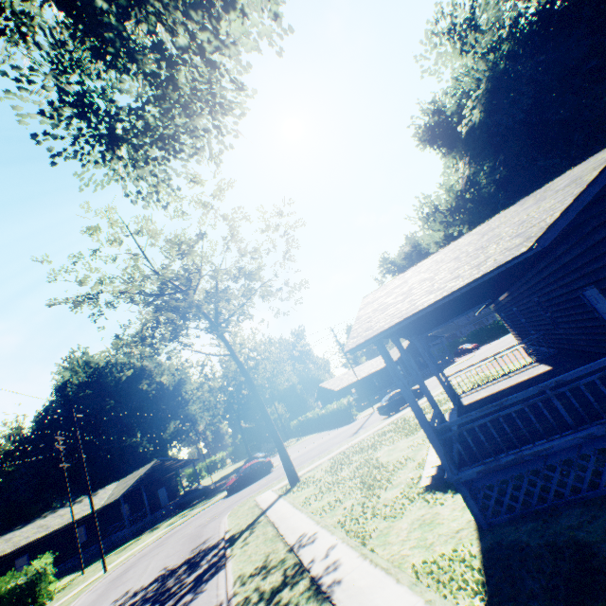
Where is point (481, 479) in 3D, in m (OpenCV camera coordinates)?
(3.79, 3.75, 6.44)

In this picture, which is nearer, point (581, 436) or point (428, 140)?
point (581, 436)

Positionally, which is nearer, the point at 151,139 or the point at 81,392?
the point at 151,139

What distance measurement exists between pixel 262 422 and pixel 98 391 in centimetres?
3213

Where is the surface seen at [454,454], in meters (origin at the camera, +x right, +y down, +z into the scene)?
(3.82, 3.82, 7.62)

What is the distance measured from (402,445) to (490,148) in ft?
61.5

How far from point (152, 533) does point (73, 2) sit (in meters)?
37.7

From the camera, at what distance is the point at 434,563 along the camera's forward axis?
236 inches

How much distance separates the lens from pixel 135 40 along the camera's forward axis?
645 inches

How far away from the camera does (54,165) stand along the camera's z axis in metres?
13.1

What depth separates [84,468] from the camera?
2344 cm

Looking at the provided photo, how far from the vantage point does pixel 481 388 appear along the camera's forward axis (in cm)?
1432

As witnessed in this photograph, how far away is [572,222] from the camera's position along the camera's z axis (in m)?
6.07

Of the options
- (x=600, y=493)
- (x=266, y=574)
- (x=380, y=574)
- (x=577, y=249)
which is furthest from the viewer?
(x=266, y=574)

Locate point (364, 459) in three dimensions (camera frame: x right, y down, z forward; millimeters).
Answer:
(3335, 8558, 16547)

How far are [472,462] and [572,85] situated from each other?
771 inches

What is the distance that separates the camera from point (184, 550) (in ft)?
55.1

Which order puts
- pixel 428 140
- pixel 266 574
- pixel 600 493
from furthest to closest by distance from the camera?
pixel 428 140
pixel 266 574
pixel 600 493

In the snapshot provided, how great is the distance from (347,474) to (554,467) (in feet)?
33.0

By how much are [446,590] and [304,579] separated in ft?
12.9

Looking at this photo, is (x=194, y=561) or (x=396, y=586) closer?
(x=396, y=586)

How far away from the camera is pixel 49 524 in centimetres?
3334

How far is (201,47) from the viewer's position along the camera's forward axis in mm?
11328
